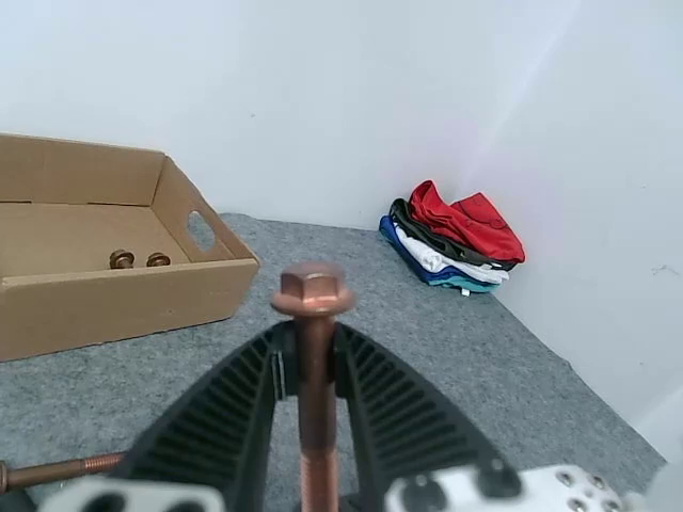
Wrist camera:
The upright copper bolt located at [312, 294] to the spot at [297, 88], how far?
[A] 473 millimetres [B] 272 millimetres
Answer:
A
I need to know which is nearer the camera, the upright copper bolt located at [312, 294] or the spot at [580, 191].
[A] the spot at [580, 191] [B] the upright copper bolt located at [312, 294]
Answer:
B
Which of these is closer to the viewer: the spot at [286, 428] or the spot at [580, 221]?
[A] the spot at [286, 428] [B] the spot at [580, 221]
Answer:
A
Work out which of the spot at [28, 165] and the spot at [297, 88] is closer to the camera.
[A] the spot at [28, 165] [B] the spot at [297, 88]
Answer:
A
